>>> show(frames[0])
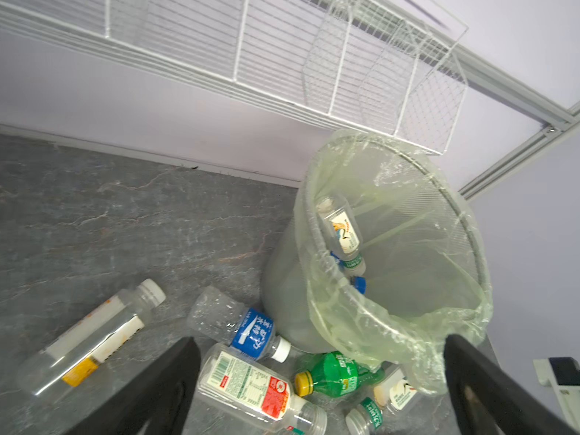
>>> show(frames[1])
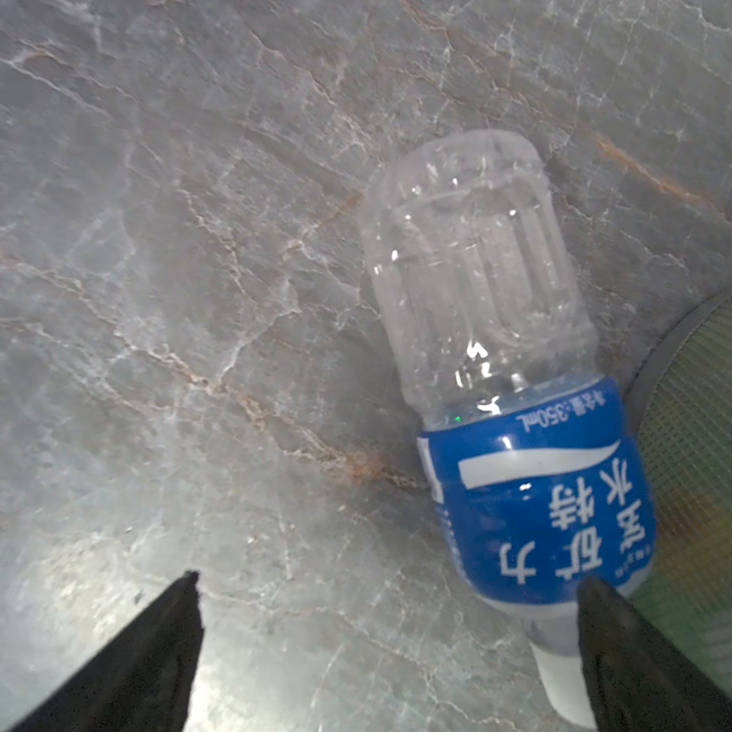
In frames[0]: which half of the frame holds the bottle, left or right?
Left.
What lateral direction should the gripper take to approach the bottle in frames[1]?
Right.
